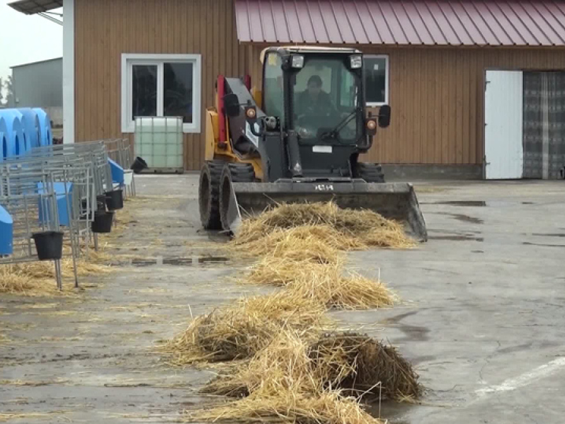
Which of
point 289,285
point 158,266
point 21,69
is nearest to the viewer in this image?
point 289,285

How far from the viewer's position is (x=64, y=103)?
31.2 meters

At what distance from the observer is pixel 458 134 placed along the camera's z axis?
99.4 feet

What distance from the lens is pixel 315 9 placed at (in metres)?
30.6

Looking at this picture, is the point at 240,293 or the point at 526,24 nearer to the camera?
the point at 240,293

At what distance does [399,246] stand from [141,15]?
16893 millimetres

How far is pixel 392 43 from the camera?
28.8 meters

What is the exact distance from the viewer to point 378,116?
59.1ft

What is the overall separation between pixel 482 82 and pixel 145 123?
25.8 feet

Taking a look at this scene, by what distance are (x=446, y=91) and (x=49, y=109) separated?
19.8 metres

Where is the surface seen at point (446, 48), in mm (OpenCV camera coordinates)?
(3676, -3677, 29606)

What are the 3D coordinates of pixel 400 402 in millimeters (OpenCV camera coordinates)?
(692, 1112, 7707)

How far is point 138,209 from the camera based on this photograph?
71.2 ft

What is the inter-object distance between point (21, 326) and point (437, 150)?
2083 cm

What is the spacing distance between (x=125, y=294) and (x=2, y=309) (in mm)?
1342

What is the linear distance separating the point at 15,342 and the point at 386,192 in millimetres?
8228

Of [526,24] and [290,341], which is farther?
[526,24]

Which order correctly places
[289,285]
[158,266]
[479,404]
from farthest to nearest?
[158,266], [289,285], [479,404]

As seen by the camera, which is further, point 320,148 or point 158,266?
point 320,148

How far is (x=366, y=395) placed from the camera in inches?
309

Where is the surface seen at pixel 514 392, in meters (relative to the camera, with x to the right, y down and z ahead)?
(1.39, 1.09, 7.92)

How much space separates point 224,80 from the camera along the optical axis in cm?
1941

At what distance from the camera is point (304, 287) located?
11433 mm
